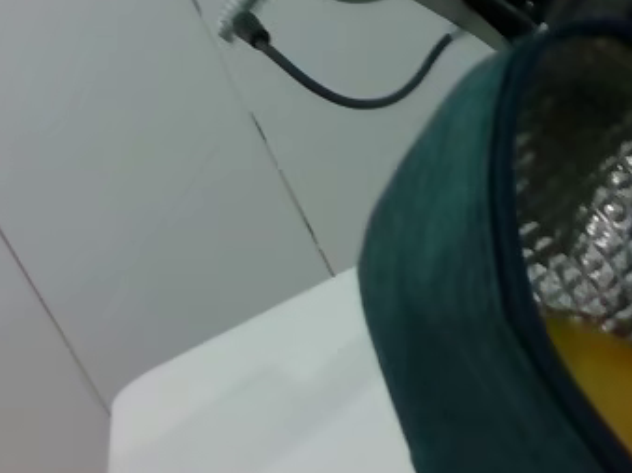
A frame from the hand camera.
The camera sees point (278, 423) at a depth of 0.59 metres.
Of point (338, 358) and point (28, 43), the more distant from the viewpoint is point (28, 43).
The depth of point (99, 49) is 1.39 metres.
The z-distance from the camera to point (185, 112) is 1.43 metres.
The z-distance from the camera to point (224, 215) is 1.48 metres.
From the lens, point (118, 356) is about 1.53 metres away.
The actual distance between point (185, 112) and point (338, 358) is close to 0.85 metres.
